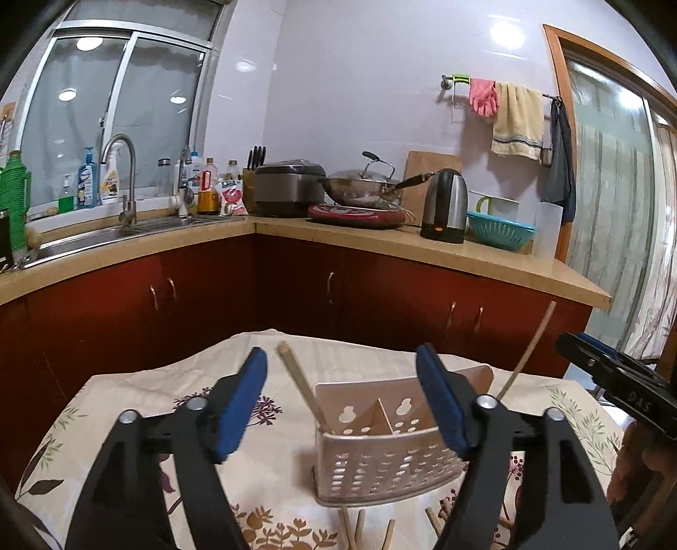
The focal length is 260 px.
Q1. Of the point at (273,331) and the point at (260,291), which has the smaller depth?
A1. That's the point at (273,331).

Q2. I want the one farther from the camera, the point at (279,68) or the point at (462,93).
A2. The point at (279,68), I'd say.

Q3. What's the range from the camera to the point at (285,468)?
A3. Depth: 247 mm.

Q4. What's the distance from my viewpoint to the point at (310,218)?
A4. It's 972 mm away.

Q5. Estimate the distance that separates the point at (285,468) and the point at (462,93).
A5. I get 1368 mm.

